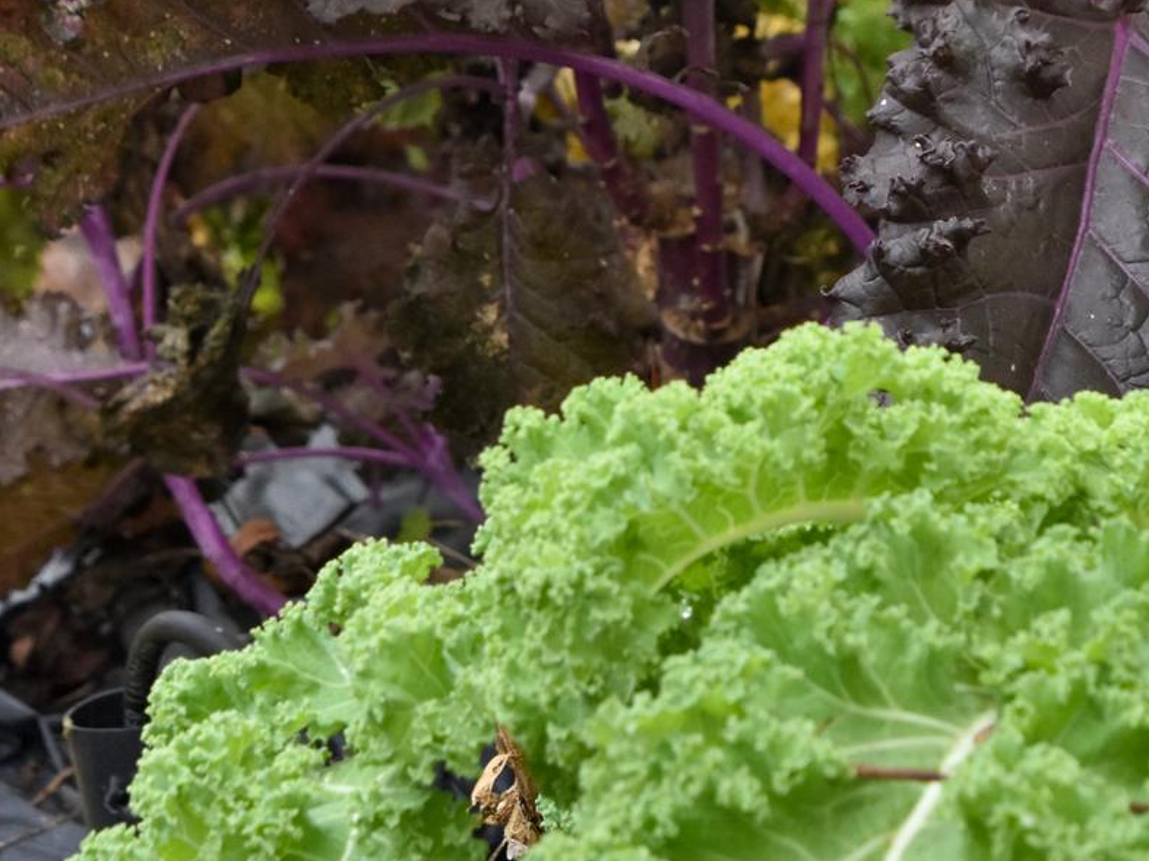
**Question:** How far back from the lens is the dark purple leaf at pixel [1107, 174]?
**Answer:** 1265 millimetres

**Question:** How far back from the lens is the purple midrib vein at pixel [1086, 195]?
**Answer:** 1259 millimetres

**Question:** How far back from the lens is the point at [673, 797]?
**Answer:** 1043 millimetres

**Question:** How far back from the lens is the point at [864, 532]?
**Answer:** 1094 millimetres

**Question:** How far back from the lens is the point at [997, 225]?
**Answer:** 1245 millimetres

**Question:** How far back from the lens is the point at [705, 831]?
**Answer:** 1048 millimetres

